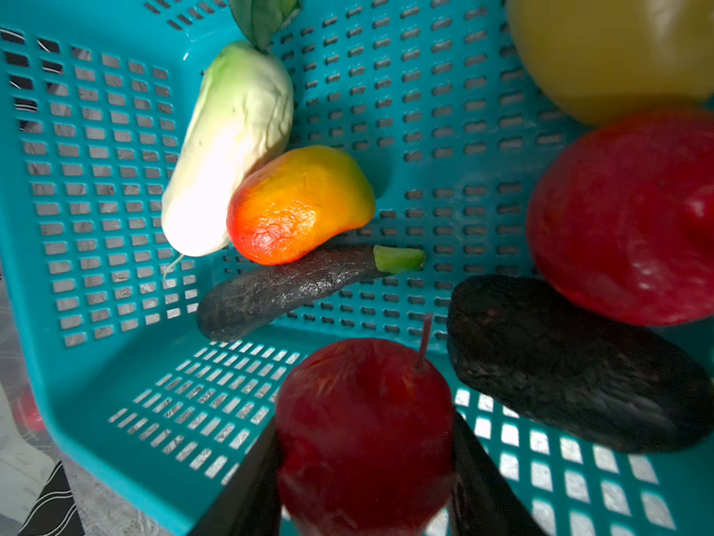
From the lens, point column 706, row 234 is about 7.0 centimetres away.
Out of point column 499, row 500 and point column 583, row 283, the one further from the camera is point column 583, row 283.
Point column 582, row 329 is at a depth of 9.9 centimetres.
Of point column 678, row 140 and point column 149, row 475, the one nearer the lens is point column 678, row 140.
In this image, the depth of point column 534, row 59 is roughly 9.8 centimetres.
